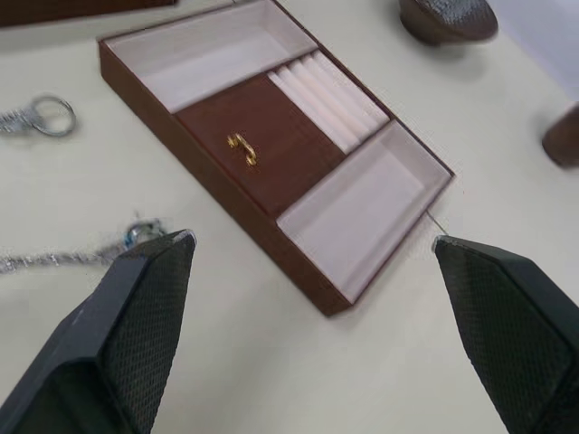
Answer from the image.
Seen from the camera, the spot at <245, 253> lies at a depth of 21.9 cm.
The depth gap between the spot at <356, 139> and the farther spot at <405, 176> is 4.3 cm.
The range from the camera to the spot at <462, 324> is 8.9 cm.
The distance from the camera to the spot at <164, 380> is 7.8 cm.
